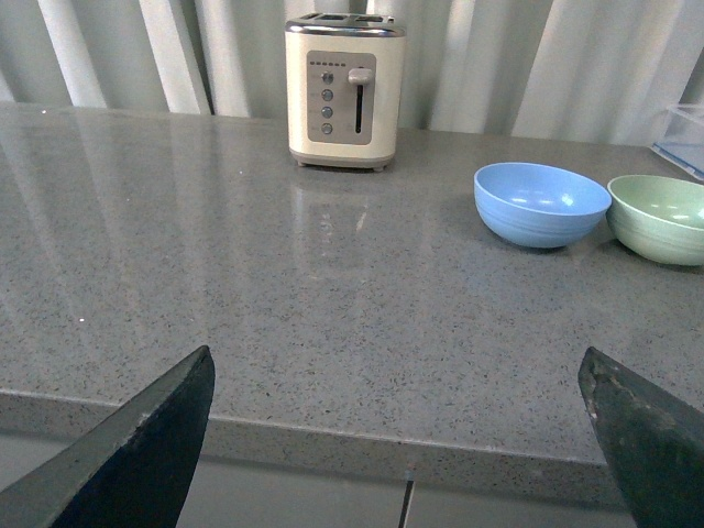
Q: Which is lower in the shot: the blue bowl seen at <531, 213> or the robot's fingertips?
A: the robot's fingertips
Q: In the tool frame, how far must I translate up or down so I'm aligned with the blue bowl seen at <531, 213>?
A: down: 8.3 centimetres
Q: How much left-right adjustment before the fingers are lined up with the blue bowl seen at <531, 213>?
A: right: 15.3 centimetres
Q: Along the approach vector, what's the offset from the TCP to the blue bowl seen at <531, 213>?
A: 28.8 centimetres
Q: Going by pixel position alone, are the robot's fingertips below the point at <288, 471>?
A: no
